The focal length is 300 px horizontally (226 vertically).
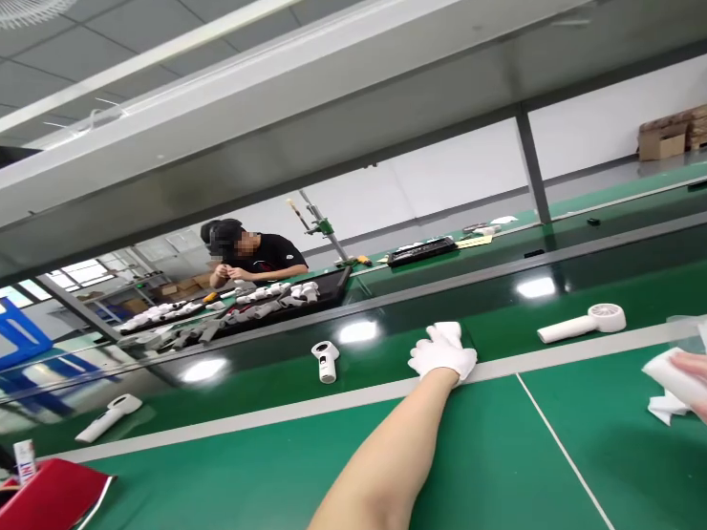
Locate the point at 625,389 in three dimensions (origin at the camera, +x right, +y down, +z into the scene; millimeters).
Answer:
(299, 181, 267)

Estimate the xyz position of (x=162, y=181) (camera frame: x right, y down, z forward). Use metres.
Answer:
(-0.719, -0.413, 1.359)

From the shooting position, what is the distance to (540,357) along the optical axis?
0.364m

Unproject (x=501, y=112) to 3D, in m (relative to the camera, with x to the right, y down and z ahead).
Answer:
(0.469, -0.623, 0.954)

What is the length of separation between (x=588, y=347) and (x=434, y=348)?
212 mm

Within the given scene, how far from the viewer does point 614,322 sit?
368 millimetres

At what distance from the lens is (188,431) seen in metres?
0.479

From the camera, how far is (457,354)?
15.68 inches

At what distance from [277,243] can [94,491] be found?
58.74 inches

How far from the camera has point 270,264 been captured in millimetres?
1881

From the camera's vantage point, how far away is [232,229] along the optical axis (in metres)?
1.705

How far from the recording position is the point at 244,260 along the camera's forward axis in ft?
5.986

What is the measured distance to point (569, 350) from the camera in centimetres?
35.5

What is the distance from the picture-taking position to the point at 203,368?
4241 millimetres
